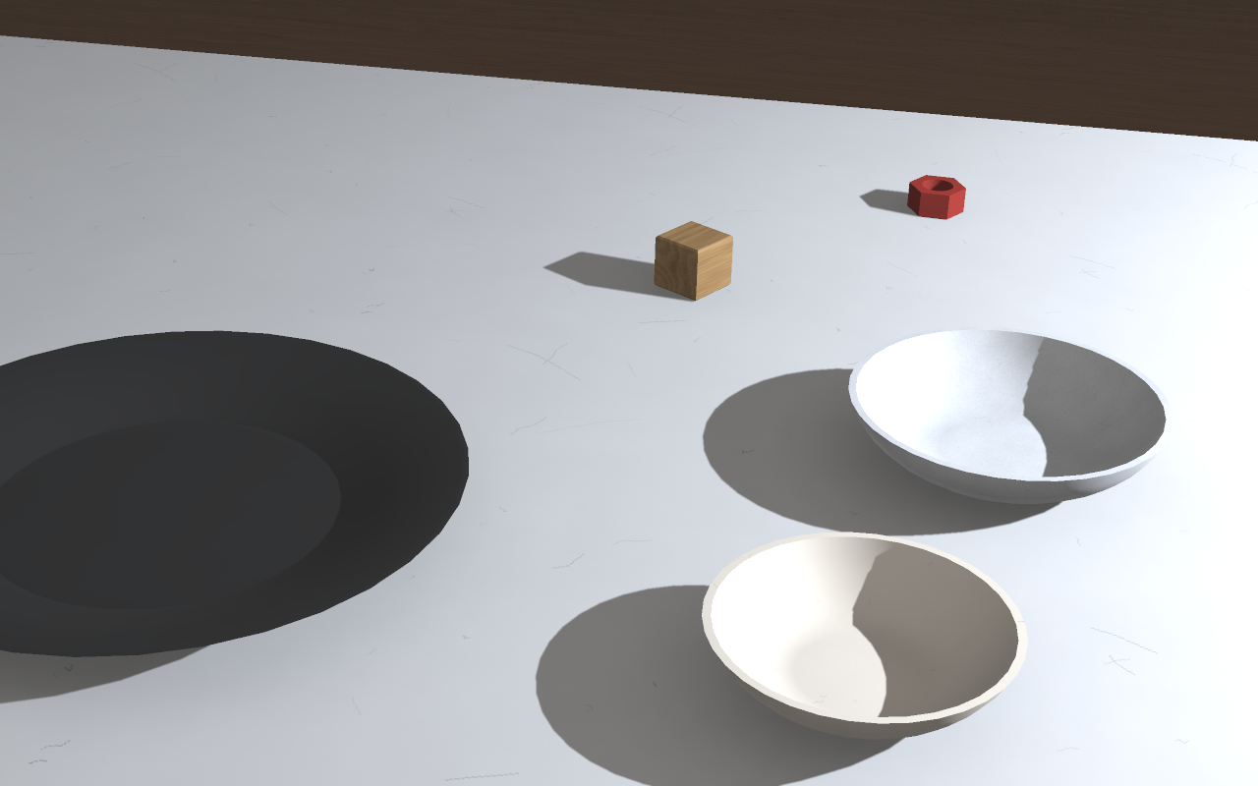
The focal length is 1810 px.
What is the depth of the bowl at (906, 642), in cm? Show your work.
True size ≈ 10.2 cm
Edges: (703, 609), (1022, 662)
Apparent size = √((1022 - 703)² + (662 - 609)²) = 323 px
Depth = focal length × true size / apparent size = 1810 × 10.2 / 323 = 57.2 cm
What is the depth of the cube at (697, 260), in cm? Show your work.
True size ≈ 3.7 cm
Edges: (654, 258), (732, 263)
Apparent size = √((732 - 654)² + (263 - 258)²) = 78 px
Depth = focal length × true size / apparent size = 1810 × 3.7 / 78 = 85.9 cm
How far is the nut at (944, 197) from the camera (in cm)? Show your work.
True size ≈ 2.9 cm
Edges: (908, 194), (965, 200)
Apparent size = √((965 - 908)² + (200 - 194)²) = 57 px
Depth = focal length × true size / apparent size = 1810 × 2.9 / 57 = 92.1 cm
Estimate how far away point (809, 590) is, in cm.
62.6
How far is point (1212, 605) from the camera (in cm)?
64.3
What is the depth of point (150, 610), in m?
0.618
